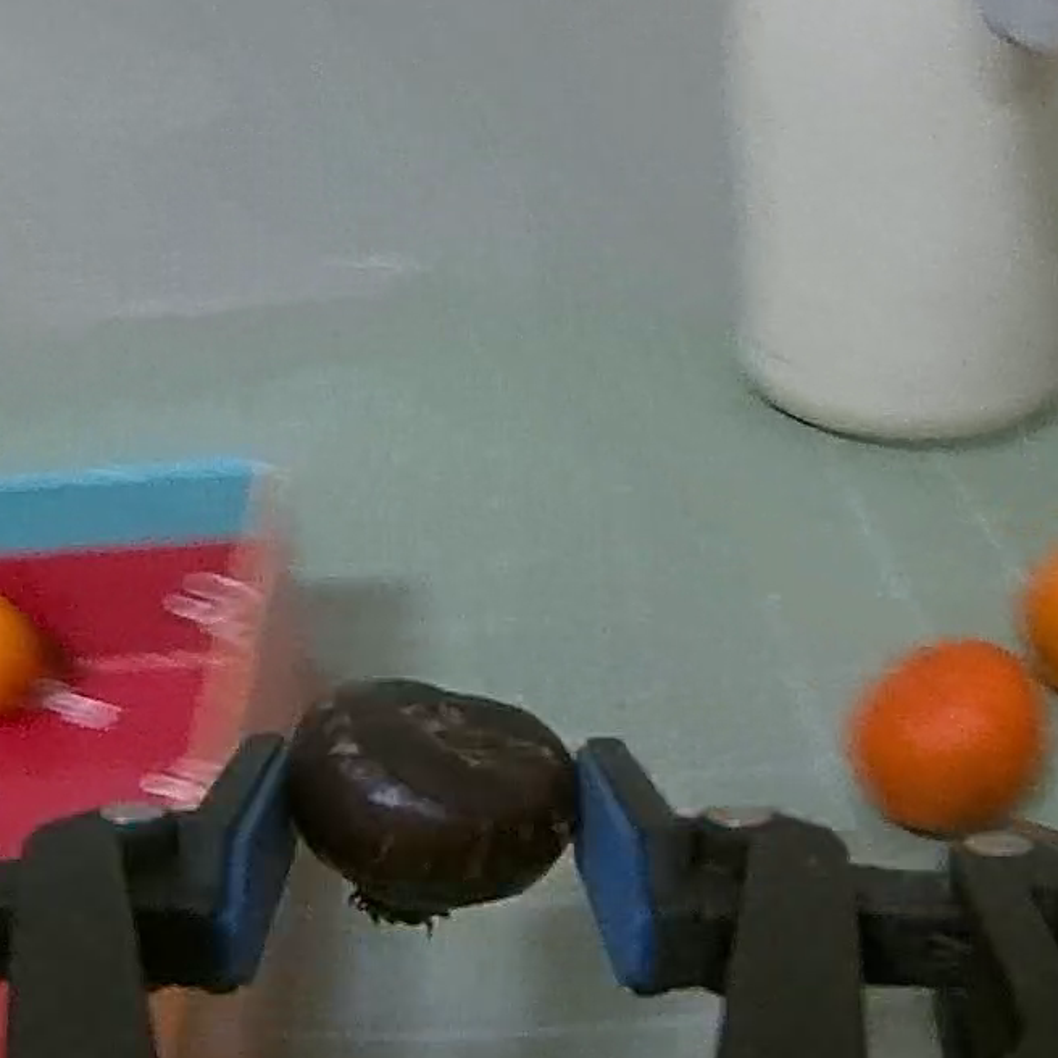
- How wide must the gripper open to fit around the dark fruit, in centimeters? Round it. Reply in plain English.
- Width-wise, the dark fruit comes in at 3 cm.
- What's the depth to the dark fruit, in centimeters? Round it. Reply in plain English.
- The camera's distance to the dark fruit comes out to 12 cm.
